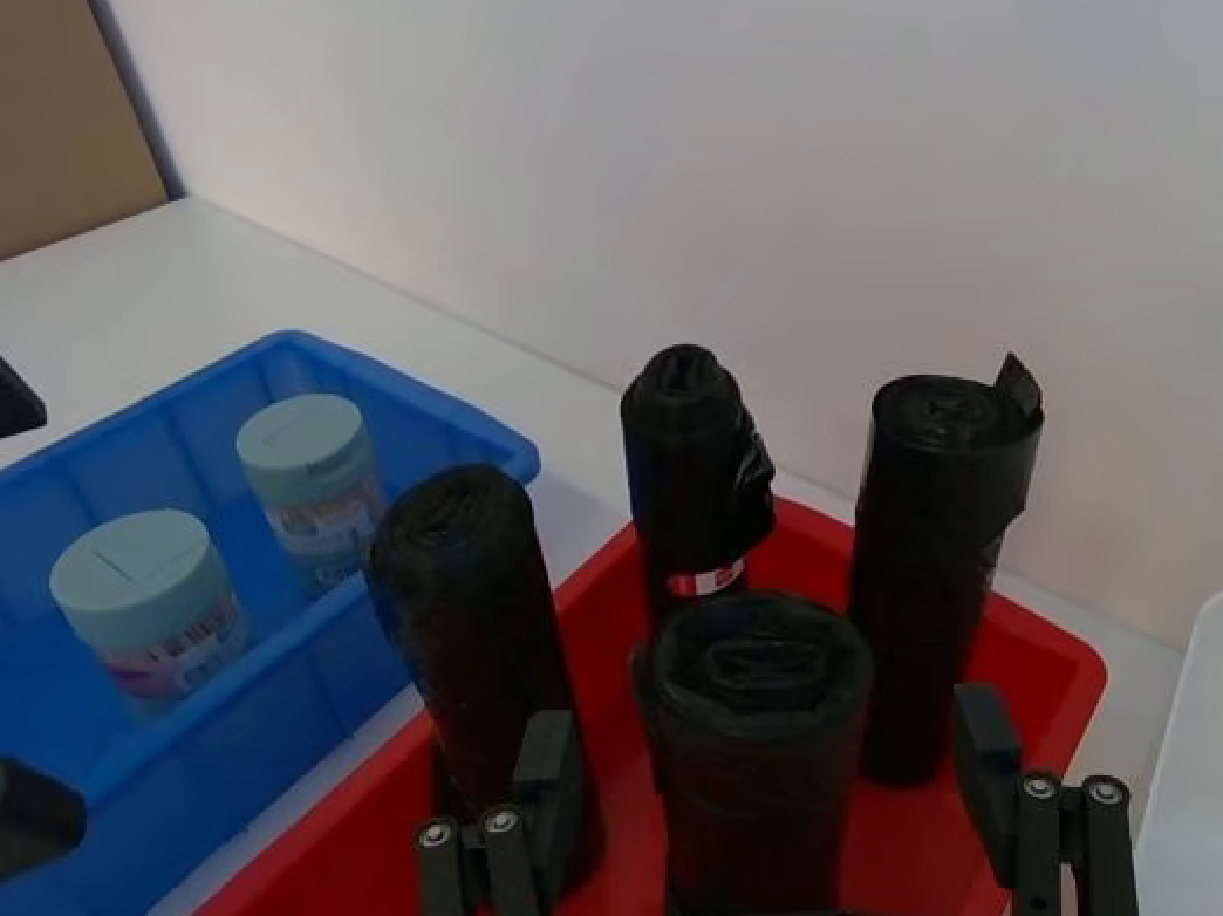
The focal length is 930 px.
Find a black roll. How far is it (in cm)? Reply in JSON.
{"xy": [952, 443], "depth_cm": 25.0}
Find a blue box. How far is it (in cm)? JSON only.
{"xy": [172, 783], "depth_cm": 29.3}
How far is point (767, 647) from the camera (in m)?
0.202
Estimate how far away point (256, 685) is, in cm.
30.4
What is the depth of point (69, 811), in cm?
12.4
